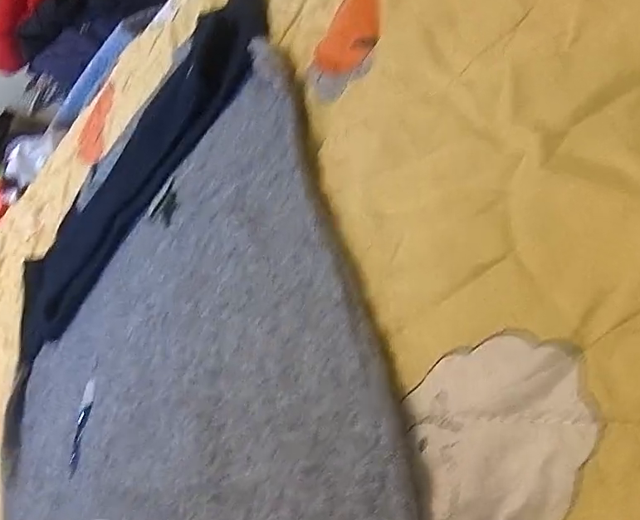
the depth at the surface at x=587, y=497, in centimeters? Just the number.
12.4
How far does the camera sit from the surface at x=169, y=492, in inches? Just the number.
10.1
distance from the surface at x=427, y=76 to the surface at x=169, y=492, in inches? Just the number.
8.3
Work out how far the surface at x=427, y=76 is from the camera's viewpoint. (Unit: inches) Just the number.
9.6
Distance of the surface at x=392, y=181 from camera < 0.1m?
Nope.
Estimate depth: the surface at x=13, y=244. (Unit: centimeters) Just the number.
86.2
